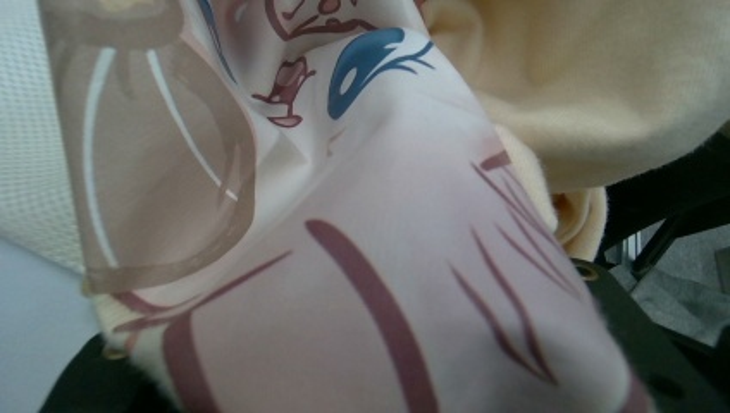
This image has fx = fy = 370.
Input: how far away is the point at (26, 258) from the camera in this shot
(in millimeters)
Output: 162 mm.
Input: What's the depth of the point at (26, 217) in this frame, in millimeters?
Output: 165 mm.
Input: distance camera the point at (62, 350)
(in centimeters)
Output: 15.5 cm.
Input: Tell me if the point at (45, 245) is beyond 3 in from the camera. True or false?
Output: True.
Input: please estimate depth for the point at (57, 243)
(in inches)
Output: 6.5 in.
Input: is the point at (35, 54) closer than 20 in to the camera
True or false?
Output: True.
